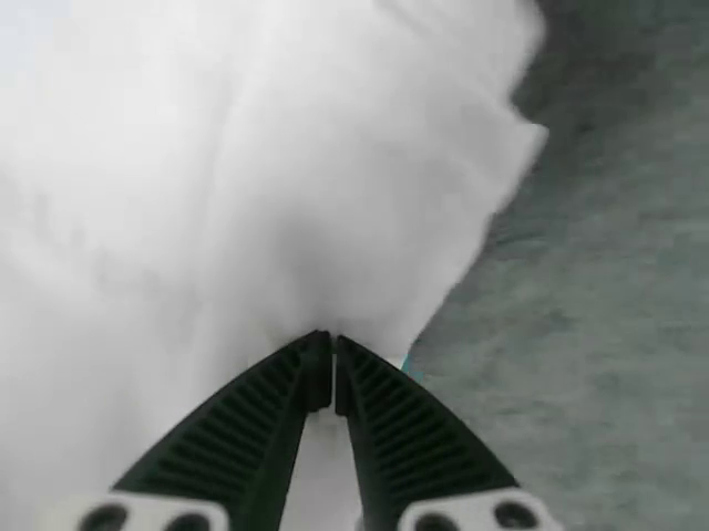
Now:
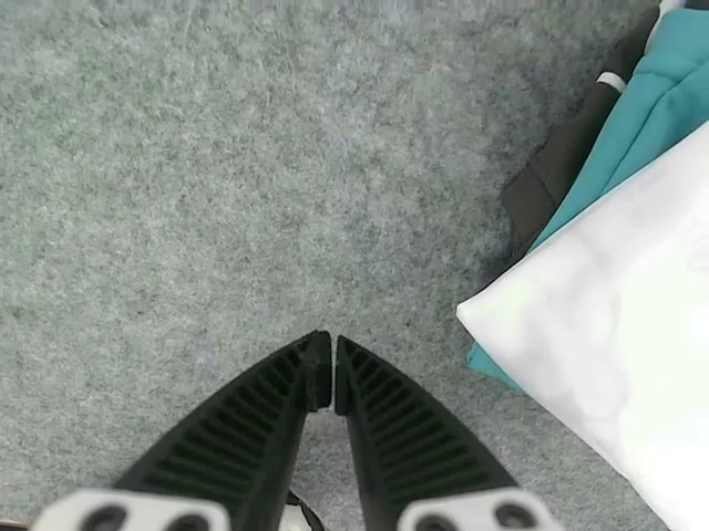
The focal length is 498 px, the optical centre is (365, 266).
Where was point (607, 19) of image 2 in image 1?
out of view
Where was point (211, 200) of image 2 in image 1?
out of view
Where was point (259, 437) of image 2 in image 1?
on the gripper
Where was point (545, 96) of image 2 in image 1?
out of view
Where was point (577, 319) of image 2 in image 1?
out of view
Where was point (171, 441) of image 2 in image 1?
on the gripper
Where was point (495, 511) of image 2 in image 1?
on the gripper
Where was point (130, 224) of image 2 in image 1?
out of view
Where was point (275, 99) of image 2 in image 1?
out of view
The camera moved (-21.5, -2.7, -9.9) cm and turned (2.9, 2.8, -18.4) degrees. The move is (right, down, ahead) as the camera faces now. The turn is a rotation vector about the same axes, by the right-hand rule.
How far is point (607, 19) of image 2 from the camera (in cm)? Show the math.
Same point in image 1: out of view, so can't triangulate
Depth by eye ~ 21.0 cm
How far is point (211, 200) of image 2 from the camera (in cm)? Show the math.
Same point in image 1: out of view, so can't triangulate
Depth by eye ~ 22.9 cm
